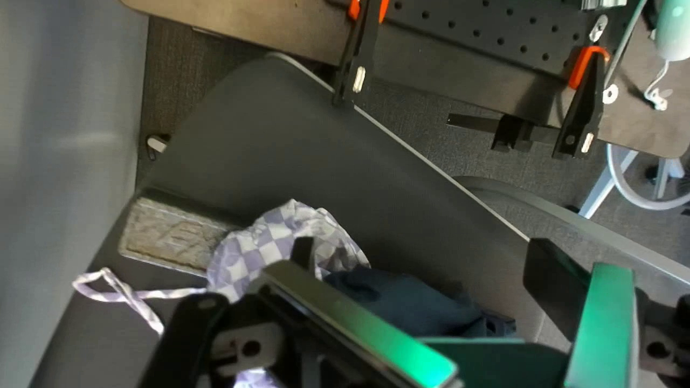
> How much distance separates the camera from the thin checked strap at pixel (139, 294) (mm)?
~336mm
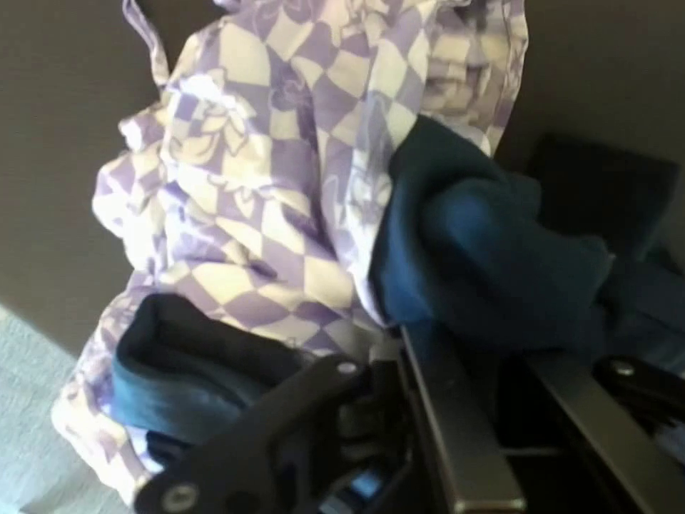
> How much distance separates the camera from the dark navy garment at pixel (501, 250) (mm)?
~128mm
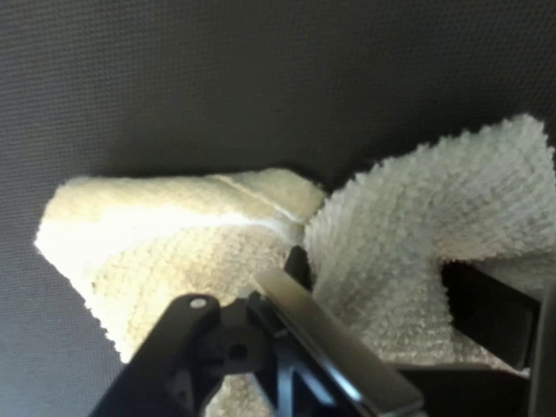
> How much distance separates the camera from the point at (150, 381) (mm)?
~84mm
